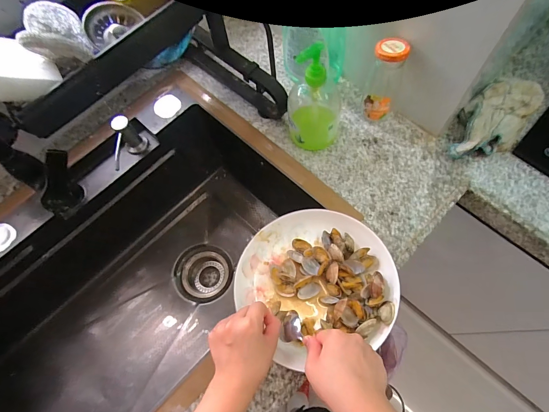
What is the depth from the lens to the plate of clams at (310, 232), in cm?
42.5
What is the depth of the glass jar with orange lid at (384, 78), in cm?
49.2
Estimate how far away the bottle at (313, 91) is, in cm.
46.3
